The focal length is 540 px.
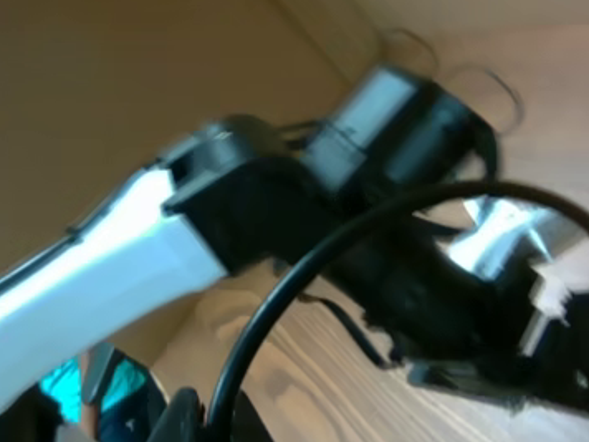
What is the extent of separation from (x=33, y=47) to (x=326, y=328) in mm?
619

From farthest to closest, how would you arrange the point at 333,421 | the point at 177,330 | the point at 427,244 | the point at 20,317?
the point at 177,330
the point at 333,421
the point at 427,244
the point at 20,317

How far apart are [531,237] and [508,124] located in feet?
1.496

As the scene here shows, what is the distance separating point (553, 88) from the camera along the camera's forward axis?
0.738 metres

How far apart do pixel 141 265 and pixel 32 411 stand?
0.508 ft

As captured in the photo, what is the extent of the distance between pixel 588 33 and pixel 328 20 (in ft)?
1.425

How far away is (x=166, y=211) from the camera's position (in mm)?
261

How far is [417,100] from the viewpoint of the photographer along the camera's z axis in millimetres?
288

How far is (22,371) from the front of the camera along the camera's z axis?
282mm

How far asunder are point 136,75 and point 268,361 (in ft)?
1.688

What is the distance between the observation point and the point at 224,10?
0.925 m

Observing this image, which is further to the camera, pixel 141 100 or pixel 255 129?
pixel 141 100

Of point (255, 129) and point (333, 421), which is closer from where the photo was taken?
point (255, 129)

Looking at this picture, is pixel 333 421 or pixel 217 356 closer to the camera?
pixel 333 421

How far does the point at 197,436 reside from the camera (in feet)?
0.254

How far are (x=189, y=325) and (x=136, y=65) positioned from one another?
478 mm

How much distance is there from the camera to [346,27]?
104.2 centimetres

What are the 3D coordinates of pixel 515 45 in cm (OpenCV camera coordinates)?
(31.8, -25.7, 83.5)

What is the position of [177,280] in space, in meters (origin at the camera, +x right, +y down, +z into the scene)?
(-0.062, 0.032, 0.280)

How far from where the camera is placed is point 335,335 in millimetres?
744

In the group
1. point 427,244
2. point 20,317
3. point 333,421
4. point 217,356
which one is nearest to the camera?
point 20,317

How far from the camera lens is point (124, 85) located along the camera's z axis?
873 millimetres

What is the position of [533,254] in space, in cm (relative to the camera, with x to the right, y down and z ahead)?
(14.2, 2.0, 34.7)
